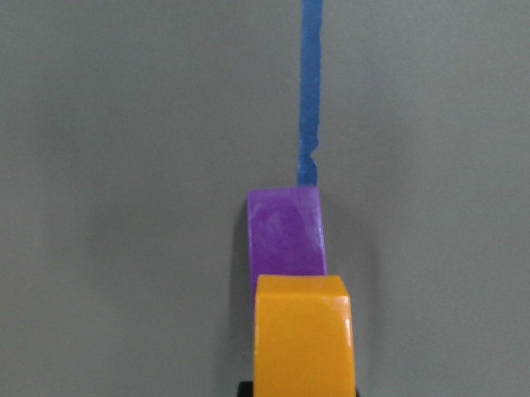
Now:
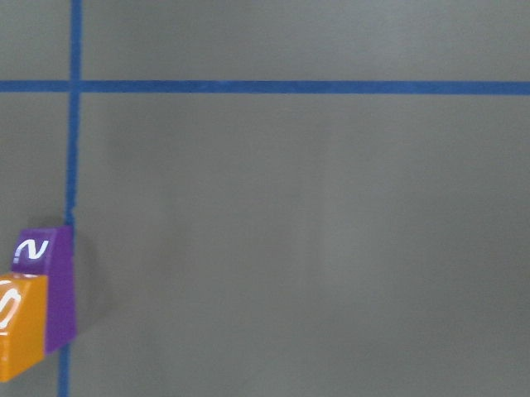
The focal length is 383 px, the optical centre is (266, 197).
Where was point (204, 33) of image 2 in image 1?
out of view
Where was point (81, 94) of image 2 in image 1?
out of view
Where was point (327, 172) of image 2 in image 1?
out of view
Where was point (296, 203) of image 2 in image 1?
out of view
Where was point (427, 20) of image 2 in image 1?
out of view
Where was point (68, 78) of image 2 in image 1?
out of view
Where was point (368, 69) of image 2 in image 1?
out of view
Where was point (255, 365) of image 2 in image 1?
out of view
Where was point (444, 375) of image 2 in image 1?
out of view
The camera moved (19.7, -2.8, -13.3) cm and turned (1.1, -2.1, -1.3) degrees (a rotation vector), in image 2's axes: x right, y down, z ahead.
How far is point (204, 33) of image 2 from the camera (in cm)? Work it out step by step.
Match in image 1: out of view, so can't triangulate
Depth ≈ 30.7 cm
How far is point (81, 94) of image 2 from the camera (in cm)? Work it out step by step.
Match in image 1: out of view, so can't triangulate
Depth ≈ 31.7 cm
